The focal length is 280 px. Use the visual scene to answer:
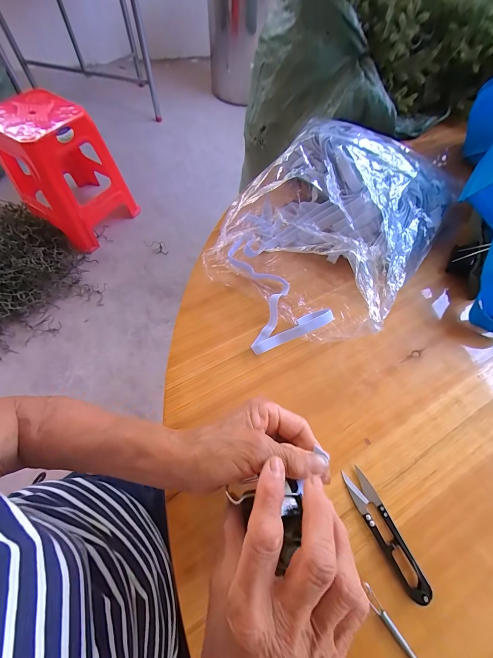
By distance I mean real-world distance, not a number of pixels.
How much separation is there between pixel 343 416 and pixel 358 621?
163 mm

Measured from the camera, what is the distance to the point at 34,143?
1067 millimetres

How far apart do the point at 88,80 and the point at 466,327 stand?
2571 mm

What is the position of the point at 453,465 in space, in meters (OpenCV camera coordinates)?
(0.204, 0.134, 0.278)

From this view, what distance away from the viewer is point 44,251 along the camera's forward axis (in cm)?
124.4

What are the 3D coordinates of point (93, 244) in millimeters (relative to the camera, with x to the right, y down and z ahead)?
(-747, -411, 1374)

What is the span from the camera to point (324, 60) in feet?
1.639

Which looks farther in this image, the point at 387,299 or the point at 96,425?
the point at 387,299

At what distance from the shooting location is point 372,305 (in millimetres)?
263

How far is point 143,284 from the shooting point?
1.263m

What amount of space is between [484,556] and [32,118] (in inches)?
68.70

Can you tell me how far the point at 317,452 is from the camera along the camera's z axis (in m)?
0.208

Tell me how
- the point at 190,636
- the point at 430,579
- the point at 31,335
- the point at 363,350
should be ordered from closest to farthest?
the point at 190,636 < the point at 430,579 < the point at 363,350 < the point at 31,335

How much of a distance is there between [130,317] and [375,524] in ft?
3.698

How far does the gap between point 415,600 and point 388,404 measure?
15.7 cm

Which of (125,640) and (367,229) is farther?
(367,229)

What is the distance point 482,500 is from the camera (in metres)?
0.263

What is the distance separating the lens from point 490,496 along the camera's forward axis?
0.265m

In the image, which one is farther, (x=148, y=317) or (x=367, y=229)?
(x=148, y=317)

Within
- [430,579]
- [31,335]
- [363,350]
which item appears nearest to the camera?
[430,579]

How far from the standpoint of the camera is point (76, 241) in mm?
1365

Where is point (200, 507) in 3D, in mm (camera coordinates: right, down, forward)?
(-42, 160, 253)

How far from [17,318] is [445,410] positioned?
142.1 cm
